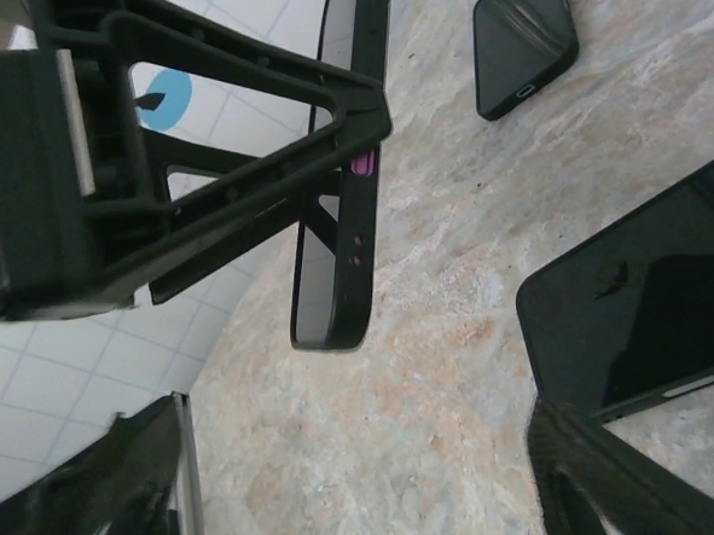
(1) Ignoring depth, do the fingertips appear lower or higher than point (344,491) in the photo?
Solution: In the photo, the fingertips appear higher than point (344,491).
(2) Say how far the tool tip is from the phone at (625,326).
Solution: The gap is 13.2 cm.
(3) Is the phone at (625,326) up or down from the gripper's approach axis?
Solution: You'd move down.
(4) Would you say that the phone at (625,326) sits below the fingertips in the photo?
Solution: No.
